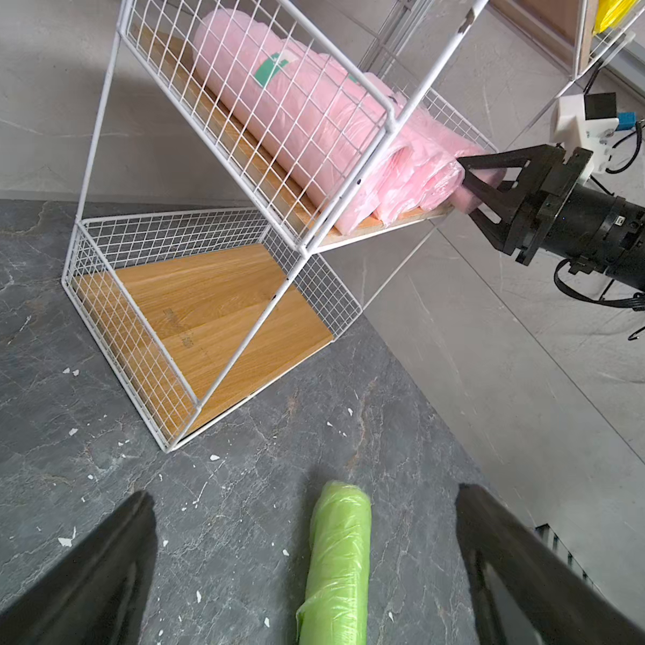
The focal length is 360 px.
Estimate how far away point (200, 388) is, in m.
0.376
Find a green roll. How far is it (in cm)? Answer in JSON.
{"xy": [332, 612], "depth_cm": 28.3}
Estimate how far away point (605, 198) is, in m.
0.287
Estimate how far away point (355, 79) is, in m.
0.158
